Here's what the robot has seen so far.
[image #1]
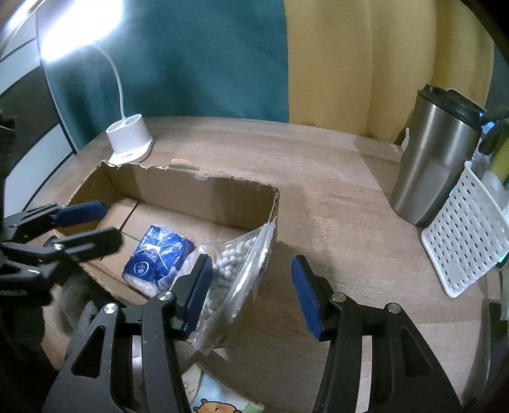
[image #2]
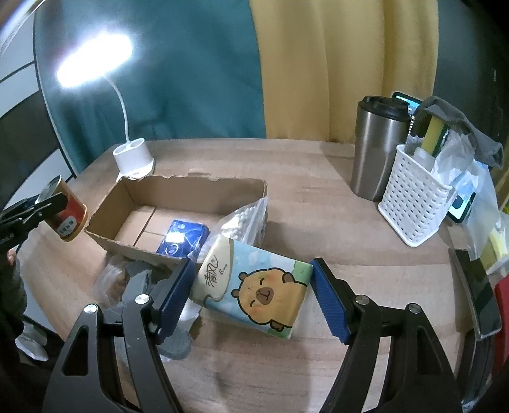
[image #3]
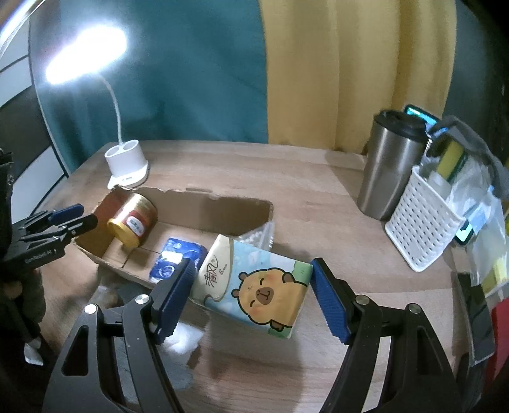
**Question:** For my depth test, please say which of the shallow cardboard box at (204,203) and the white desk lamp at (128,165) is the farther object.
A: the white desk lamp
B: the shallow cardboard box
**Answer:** A

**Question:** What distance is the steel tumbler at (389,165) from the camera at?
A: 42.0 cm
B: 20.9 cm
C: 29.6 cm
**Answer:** B

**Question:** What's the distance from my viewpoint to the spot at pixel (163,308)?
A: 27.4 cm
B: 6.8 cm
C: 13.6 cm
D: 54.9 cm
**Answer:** B

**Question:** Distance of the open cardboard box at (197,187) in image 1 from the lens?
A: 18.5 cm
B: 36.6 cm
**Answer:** A

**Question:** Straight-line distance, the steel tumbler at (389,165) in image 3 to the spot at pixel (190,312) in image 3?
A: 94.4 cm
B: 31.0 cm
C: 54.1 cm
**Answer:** B

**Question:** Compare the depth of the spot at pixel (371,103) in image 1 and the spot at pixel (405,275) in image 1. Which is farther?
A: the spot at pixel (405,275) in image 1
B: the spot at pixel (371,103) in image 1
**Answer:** B

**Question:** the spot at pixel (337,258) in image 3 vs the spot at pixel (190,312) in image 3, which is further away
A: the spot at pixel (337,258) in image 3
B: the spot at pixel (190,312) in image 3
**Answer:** A

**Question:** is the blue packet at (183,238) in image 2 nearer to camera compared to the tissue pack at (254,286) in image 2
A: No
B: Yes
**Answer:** A

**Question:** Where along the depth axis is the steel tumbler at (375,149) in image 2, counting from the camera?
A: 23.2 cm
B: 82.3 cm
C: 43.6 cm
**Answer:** A

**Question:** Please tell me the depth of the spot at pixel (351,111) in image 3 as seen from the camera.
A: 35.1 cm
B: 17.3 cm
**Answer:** A

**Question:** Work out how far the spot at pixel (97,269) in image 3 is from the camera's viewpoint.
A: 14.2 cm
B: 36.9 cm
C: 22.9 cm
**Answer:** C

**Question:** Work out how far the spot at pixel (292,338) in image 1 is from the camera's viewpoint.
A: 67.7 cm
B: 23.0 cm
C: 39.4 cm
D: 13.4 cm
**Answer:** D

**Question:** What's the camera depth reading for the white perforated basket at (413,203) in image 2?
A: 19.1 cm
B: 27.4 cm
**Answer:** A

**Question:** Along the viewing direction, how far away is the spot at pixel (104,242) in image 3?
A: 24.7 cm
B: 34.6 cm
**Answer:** A

